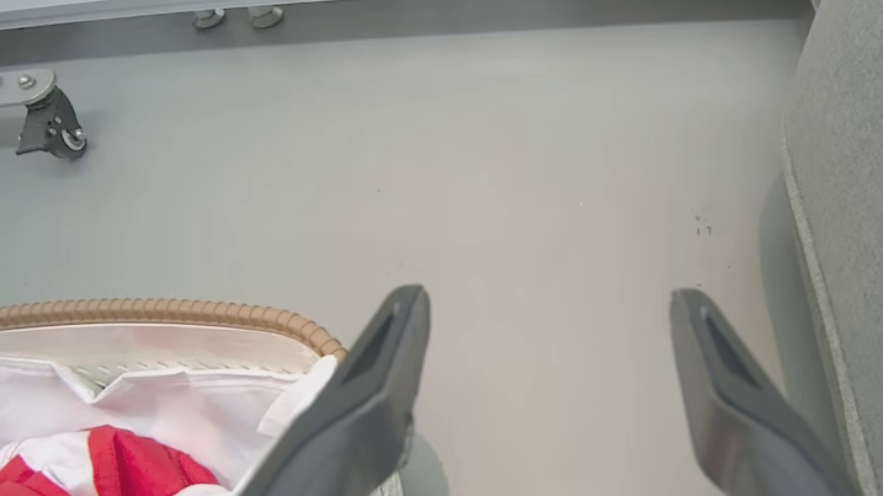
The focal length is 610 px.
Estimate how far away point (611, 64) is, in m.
0.587
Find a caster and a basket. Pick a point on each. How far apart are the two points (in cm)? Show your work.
Caster: at (53, 132), depth ~ 55.3 cm
Basket: at (108, 339), depth ~ 31.7 cm
Gap across the image ~ 27.0 cm
Depth gap = 55.3 - 31.7 = 23.6 cm
Straight-line distance = sqrt(gap across the image**2 + depth gap**2) = sqrt(27.0**2 + 23.6**2) = 35.9 cm
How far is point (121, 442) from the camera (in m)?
0.307
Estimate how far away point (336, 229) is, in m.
0.509
